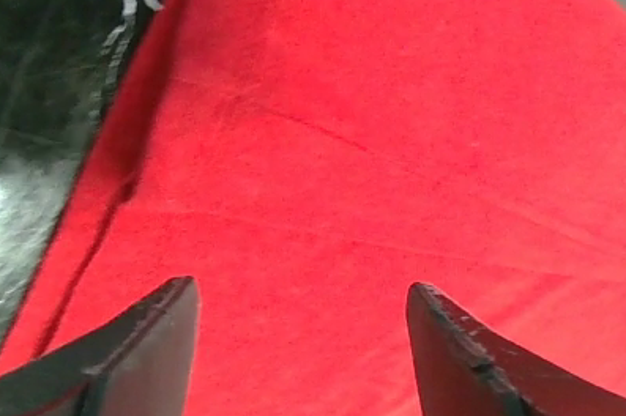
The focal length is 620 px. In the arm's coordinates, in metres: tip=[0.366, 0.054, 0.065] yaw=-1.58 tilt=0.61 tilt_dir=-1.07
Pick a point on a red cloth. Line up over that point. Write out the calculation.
Red cloth: pixel (396, 92)
Going straight down, the gripper lands at: (215, 199)
Error right in the image ~ 0.066 m
Error up in the image ~ 0.021 m
Image right, in the arm's axes = (cos(yaw), sin(yaw)) = (cos(-1.58), sin(-1.58)) = (-0.009, -1.000)
Image up, in the arm's axes = (-sin(yaw), cos(yaw)) = (1.000, -0.009)
Move = error right * image right + error up * image up = 0.066 * (-0.009, -1.000) + 0.021 * (1.000, -0.009) = (0.020, -0.066) m
New position = tip + move = (0.366, 0.054) + (0.020, -0.066) = (0.386, -0.012) m
Length of the move = sqrt(0.020**2 + (-0.066)**2) = 0.069 m
Lined up before moving (within 0.02 m)? 0.069 >= 0.02, so no
